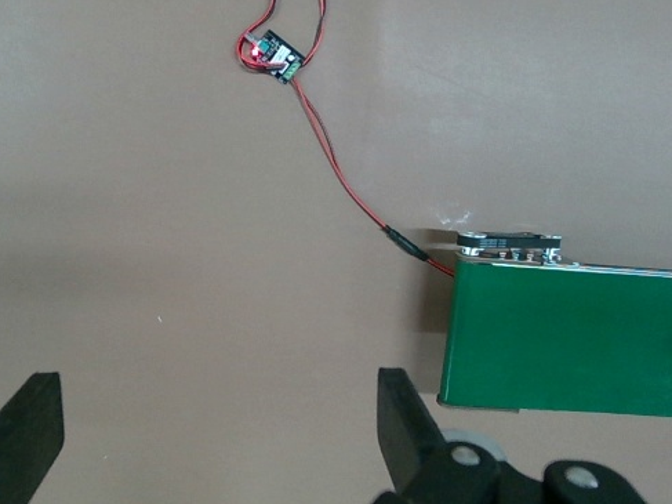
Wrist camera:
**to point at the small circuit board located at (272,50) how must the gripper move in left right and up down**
Right by 0.026 m, then up by 0.162 m

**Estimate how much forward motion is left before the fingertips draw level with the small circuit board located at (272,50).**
0.405 m

